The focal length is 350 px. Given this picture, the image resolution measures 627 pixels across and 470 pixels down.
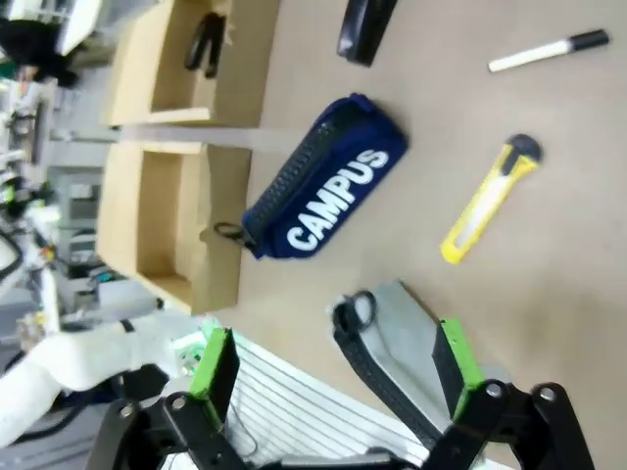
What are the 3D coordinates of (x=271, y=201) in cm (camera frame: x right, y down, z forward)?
(-4.2, -4.2, 36.3)

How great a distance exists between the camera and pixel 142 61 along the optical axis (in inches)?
21.11

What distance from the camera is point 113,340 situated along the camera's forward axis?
668 millimetres

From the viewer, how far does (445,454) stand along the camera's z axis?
0.231ft

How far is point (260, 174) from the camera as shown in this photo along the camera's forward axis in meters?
0.493

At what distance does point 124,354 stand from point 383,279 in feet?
1.966

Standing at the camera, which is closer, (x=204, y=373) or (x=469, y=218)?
(x=204, y=373)

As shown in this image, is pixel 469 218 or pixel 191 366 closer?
pixel 469 218

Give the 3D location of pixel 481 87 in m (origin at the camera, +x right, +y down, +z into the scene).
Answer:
(0.167, -0.154, 0.305)

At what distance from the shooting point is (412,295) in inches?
14.61

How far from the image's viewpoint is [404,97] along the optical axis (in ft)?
1.172

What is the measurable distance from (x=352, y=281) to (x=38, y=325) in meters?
2.475

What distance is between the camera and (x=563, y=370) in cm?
27.3

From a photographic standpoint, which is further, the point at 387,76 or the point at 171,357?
the point at 171,357

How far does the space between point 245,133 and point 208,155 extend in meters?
0.089

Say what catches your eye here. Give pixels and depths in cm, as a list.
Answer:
- slim yellow utility knife (487, 201): 31.2 cm

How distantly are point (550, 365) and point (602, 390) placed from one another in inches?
2.68

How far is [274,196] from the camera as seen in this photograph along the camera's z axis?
1.180 ft
